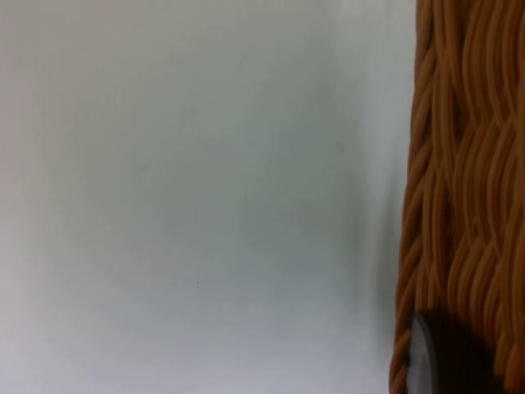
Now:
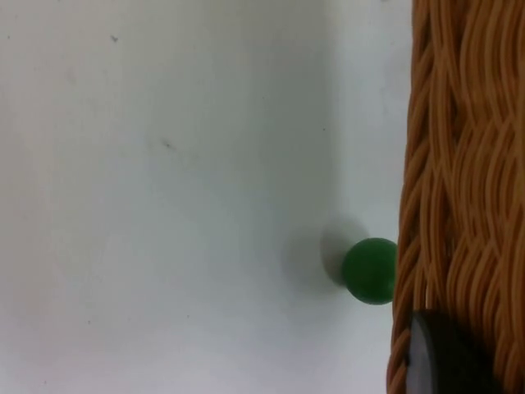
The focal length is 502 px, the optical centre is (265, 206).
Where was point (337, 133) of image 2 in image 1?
out of view
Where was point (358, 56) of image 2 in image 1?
out of view
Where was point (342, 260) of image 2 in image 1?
out of view
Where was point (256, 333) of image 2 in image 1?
hidden
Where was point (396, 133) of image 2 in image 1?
out of view
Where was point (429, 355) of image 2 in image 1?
on the gripper
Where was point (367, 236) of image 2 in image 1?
out of view
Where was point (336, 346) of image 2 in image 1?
out of view
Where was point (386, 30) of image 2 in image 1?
out of view
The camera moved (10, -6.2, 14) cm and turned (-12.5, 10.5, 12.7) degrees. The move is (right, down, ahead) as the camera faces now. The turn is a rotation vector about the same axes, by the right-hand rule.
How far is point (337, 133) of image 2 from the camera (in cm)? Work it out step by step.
Same point in image 1: out of view, so can't triangulate
Depth ≈ 34.2 cm
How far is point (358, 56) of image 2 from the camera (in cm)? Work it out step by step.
Same point in image 1: out of view, so can't triangulate
Depth ≈ 35.0 cm
